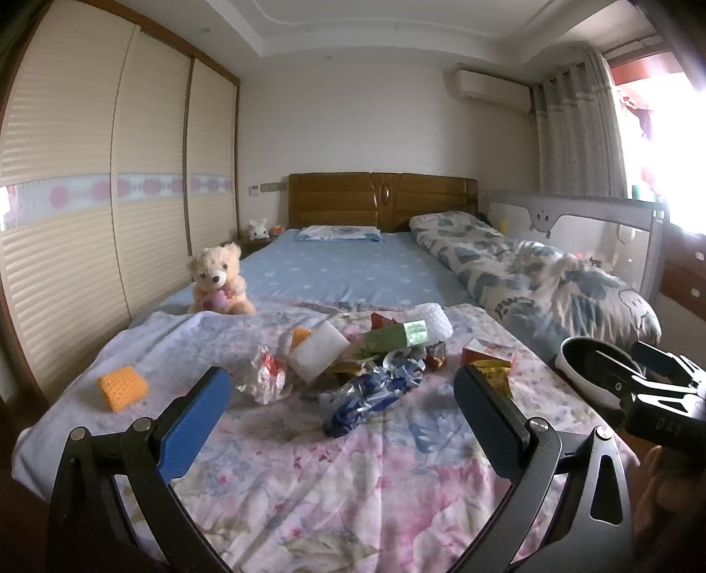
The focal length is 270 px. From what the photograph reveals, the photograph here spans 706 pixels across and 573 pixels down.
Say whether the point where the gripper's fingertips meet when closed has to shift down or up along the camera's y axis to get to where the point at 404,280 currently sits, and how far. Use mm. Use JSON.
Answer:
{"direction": "up", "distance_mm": 75}

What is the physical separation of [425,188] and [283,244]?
136.8 centimetres

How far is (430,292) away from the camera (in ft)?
3.20

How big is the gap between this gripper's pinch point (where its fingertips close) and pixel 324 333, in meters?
0.23

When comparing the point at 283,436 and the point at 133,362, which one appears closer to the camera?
the point at 283,436

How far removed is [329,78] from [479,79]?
1456mm

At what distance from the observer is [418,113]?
2089 mm

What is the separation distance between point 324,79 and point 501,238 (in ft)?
7.09

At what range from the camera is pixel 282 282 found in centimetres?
109.1

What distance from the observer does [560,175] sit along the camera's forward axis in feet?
5.38

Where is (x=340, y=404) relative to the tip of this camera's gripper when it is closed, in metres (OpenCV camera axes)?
(0.000, 0.083, 0.131)

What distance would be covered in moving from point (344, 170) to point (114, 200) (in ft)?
6.28

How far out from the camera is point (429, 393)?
1.099 feet

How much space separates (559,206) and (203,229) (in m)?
2.53

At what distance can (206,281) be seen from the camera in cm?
60.5

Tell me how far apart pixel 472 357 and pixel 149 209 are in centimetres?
184.5

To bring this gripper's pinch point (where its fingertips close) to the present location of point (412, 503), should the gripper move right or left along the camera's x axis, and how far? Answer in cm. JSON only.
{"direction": "right", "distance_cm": 6.5}

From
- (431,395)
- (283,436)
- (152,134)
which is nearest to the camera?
(283,436)

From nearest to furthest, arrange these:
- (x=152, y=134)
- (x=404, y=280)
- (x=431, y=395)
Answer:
1. (x=431, y=395)
2. (x=404, y=280)
3. (x=152, y=134)

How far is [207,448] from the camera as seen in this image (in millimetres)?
243

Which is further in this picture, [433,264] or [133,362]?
[433,264]

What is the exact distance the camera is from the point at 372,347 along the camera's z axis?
1.268 ft

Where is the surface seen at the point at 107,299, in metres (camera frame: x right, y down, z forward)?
(-1.252, 0.050, 1.069)

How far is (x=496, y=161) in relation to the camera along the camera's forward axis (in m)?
2.11

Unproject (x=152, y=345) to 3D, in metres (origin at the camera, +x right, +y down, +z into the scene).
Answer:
(-0.382, 0.114, 0.450)

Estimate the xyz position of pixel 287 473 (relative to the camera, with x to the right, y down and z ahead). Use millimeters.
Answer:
(-52, 183, 223)

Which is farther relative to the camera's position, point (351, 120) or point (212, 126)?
point (351, 120)
